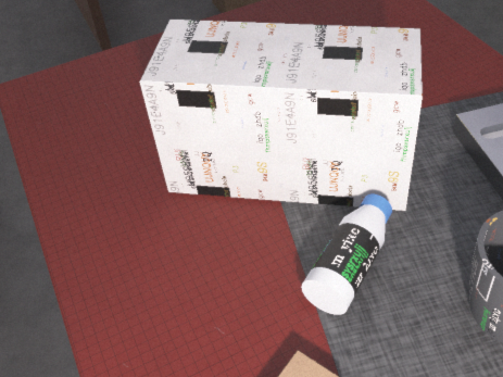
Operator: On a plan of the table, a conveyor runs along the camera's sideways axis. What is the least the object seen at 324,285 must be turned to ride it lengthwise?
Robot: 58 degrees
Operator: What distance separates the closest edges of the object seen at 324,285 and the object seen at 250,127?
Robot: 0.9 cm
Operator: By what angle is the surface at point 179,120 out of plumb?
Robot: 0 degrees
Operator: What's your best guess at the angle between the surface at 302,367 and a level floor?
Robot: 0 degrees
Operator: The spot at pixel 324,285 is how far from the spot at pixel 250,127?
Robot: 16.0 cm
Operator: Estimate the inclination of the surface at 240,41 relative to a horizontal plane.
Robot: 0 degrees
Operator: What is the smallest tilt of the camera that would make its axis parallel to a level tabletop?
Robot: 48 degrees
